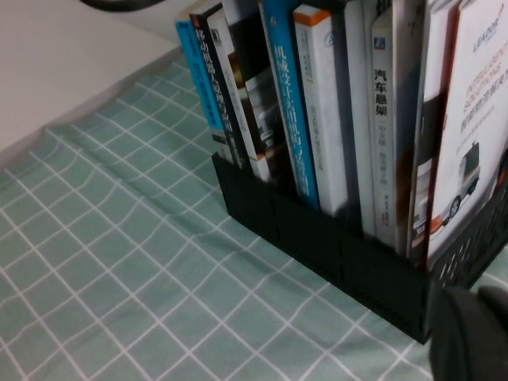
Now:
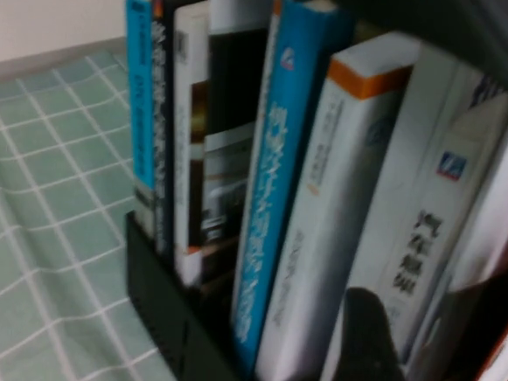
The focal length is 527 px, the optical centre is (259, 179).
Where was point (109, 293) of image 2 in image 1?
[217, 217]
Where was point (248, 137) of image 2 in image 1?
[268, 76]
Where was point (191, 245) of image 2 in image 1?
[258, 153]
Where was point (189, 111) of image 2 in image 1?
[231, 71]
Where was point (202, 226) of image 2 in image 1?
[261, 138]
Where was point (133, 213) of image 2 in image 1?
[216, 153]
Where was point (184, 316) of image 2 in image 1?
[269, 197]
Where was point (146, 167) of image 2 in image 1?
[215, 117]
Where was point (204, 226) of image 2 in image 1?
[262, 138]
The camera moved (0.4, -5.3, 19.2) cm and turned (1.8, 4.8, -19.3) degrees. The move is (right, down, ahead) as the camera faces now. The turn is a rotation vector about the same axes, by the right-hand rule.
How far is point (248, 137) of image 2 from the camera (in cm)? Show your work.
In image 1: (268, 76)
Lens distortion: small
Without the rotation = (268, 76) rotated by (-1.8, -4.8, 19.3) degrees = (255, 94)
Parallax in y = 94 − 137 = -43 px
Pixels from centre = 94 − 179 = -85 px
Depth = (focal length × move down − pixels from centre × move ahead) ÷ parallax = (527 × (-5.3) − (-85) × 19.2) ÷ (-43) = (-2793.1 − (-1632)) ÷ (-43) = -1161.1 ÷ (-43) = 27.0 cm
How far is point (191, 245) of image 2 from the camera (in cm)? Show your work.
In image 1: (258, 153)
Lens distortion: small
Without the rotation = (258, 153) rotated by (-1.8, -4.8, 19.3) degrees = (221, 163)
Parallax in y = 163 − 245 = -82 px
Pixels from centre = 163 − 179 = -16 px
Depth = (focal length × move down − pixels from centre × move ahead) ÷ parallax = (527 × (-5.3) − (-16) × 19.2) ÷ (-82) = (-2793.1 − (-307.2)) ÷ (-82) = -2485.9 ÷ (-82) = 30.3 cm
